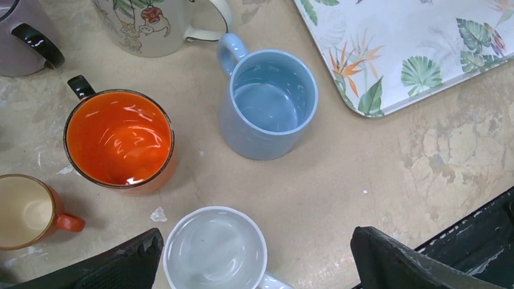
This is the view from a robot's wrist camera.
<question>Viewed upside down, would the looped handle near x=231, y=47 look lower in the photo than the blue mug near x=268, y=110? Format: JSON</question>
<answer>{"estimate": "yes"}</answer>
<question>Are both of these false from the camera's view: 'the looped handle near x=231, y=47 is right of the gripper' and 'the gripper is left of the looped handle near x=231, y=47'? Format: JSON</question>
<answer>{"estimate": "yes"}</answer>
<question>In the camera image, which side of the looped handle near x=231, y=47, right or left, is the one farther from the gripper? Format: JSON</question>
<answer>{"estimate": "left"}</answer>
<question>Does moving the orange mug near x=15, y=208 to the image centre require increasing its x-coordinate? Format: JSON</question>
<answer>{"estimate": "yes"}</answer>
